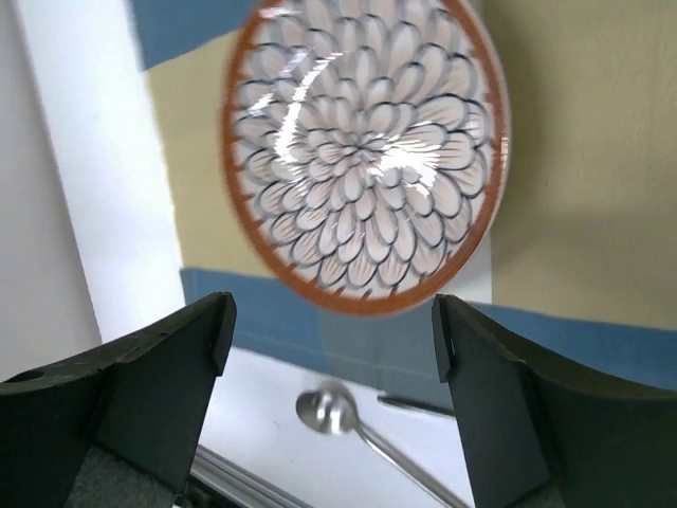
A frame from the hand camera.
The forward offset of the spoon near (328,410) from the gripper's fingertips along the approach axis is four centimetres.
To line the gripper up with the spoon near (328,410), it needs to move one centimetre to the left.
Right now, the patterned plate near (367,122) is fifteen centimetres from the gripper tips.
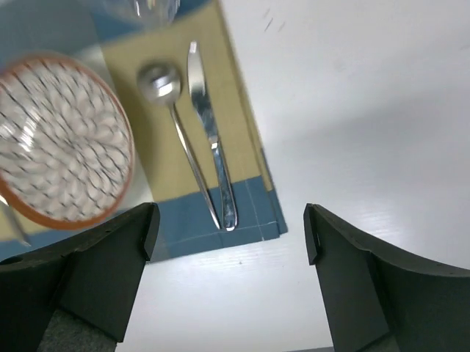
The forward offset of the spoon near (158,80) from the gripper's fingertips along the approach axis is twenty-two centimetres.
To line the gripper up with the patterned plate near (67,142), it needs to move twenty-three centimetres to the left.
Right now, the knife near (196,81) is twenty-three centimetres from the gripper tips.
